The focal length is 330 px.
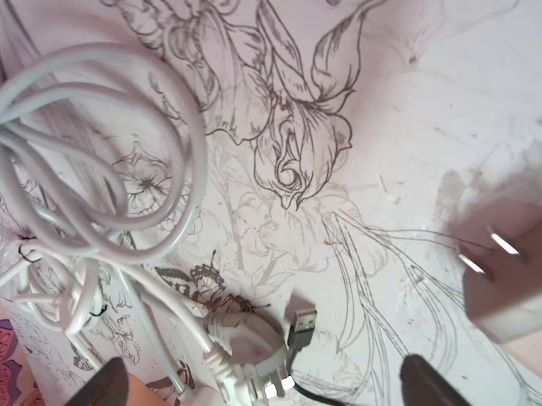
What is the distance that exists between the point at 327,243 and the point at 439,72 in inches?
3.37

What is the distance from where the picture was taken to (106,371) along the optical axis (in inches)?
3.44

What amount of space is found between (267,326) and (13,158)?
17.2cm

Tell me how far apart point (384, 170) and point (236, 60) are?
75 mm

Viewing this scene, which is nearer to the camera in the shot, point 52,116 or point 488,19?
point 488,19

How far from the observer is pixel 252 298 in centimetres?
21.1

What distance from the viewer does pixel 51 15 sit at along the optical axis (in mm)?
164

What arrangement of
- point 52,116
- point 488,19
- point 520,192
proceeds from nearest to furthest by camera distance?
point 488,19
point 520,192
point 52,116

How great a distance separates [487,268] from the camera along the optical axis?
128mm

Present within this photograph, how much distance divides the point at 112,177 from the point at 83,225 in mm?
28

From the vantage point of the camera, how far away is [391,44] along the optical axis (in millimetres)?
112

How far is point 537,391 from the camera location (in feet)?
0.526

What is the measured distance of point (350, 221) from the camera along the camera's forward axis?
155 millimetres

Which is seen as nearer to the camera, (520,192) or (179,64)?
(520,192)

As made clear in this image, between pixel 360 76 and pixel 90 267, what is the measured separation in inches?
7.43

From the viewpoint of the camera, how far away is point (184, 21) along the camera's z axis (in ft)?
0.452

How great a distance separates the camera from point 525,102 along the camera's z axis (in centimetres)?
10.6

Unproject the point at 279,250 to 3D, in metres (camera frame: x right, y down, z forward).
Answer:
(0.004, 0.024, 0.182)

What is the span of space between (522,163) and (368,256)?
70mm

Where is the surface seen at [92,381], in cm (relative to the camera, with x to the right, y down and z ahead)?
(-4.4, 4.1, 8.4)

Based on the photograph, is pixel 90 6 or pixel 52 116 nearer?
pixel 90 6

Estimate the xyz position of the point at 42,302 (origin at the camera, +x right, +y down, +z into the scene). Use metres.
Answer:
(-0.201, 0.081, 0.290)

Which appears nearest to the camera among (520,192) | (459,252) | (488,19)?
(488,19)
